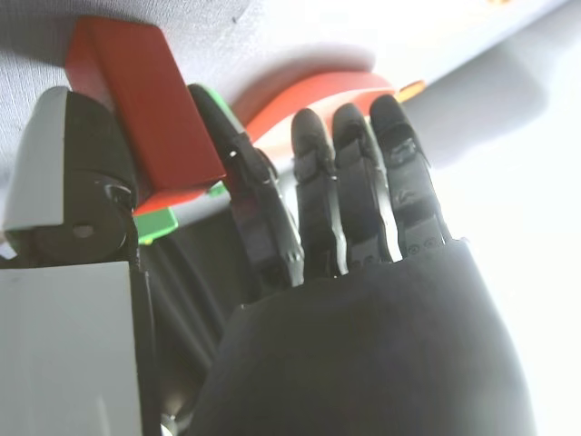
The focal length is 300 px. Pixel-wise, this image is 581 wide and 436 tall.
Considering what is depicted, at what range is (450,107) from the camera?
0.407 meters

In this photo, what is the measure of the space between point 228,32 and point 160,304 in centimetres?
69.0

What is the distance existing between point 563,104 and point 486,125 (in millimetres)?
84

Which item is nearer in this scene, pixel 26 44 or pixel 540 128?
pixel 26 44

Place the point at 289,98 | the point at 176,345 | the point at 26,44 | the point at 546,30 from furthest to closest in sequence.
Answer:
the point at 176,345, the point at 546,30, the point at 289,98, the point at 26,44

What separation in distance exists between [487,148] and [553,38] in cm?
13.8

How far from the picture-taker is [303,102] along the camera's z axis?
0.191 m

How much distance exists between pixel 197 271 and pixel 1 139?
67.0 centimetres

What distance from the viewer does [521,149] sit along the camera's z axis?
405 millimetres

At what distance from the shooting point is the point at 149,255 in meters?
0.688

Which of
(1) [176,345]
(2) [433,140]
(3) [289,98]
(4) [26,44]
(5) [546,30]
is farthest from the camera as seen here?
(1) [176,345]

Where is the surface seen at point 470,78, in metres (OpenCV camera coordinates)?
(0.202, -0.194, 0.376)

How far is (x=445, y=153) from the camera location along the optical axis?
17.51 inches

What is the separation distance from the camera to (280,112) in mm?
199

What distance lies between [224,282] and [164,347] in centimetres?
20.5

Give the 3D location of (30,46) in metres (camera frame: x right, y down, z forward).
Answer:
(-0.090, -0.059, 0.092)

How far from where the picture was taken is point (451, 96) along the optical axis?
0.399 meters

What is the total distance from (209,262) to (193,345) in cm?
20.5

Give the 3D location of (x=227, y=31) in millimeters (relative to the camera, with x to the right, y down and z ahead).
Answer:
(-36, -86, 128)

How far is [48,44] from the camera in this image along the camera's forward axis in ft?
0.310

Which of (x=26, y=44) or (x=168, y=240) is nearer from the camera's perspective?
(x=26, y=44)

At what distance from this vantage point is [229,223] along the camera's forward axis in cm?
82.9

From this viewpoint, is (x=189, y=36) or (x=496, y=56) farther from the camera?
(x=496, y=56)
